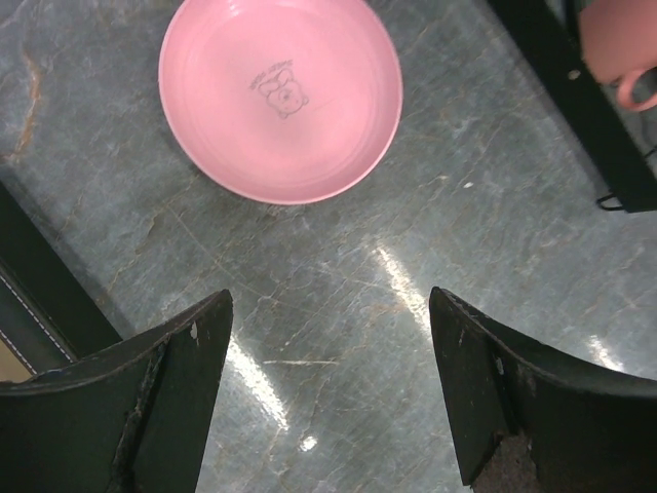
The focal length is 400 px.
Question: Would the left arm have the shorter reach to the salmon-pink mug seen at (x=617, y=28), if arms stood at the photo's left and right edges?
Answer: No.

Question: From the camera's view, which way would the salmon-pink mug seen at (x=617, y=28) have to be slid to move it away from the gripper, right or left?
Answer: Right.

